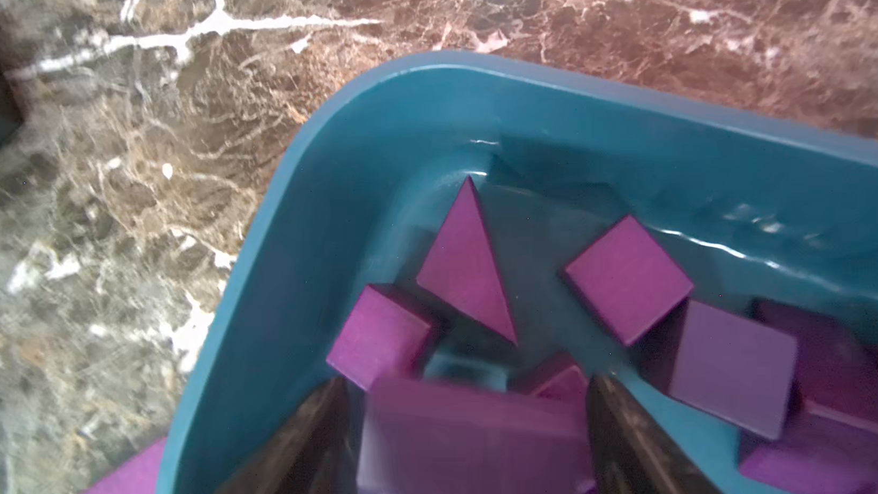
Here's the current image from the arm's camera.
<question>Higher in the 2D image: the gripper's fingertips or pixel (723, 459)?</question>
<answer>the gripper's fingertips</answer>
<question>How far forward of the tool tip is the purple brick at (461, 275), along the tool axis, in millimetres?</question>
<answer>39</answer>
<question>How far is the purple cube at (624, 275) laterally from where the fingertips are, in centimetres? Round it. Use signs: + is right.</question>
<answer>5</answer>
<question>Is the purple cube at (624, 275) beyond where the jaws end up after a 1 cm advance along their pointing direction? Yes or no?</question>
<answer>yes</answer>
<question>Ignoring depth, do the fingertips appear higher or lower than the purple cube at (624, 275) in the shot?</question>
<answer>lower</answer>
